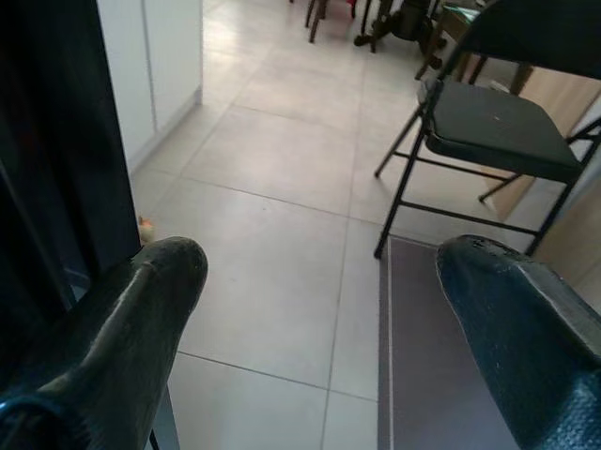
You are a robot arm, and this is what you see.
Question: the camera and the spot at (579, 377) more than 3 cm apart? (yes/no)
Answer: yes

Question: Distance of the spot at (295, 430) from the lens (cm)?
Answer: 75.3

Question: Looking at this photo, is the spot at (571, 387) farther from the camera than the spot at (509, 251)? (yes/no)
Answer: no

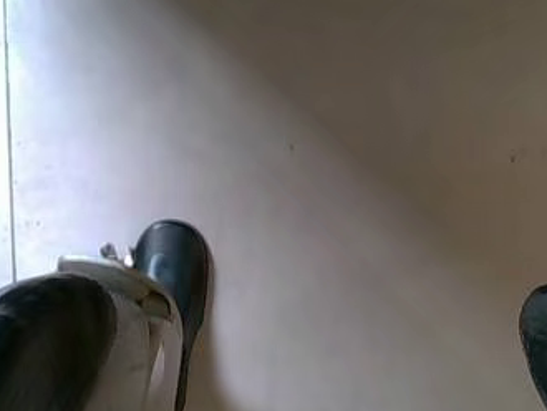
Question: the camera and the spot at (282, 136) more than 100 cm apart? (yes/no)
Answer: no

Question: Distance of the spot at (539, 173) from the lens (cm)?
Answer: 64.9

